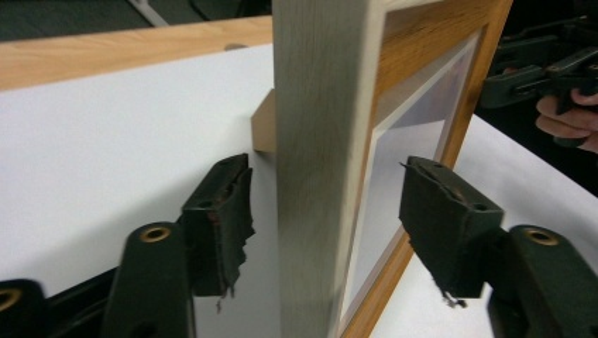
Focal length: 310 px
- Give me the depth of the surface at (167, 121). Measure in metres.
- about 0.274 meters
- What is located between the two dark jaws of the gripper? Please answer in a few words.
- The edge of an upright wooden object
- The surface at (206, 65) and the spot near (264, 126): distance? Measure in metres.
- about 0.132 meters
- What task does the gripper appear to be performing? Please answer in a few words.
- Positioning its jaws around an upright panel
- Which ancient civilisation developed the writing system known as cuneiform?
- Cuneiform was developed by the Sumerians of ancient Mesopotamia.
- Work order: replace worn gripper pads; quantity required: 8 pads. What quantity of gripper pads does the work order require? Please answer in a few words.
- 8 pads
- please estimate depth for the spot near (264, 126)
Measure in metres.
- about 0.279 meters
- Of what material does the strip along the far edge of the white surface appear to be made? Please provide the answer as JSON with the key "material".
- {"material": "wood"}
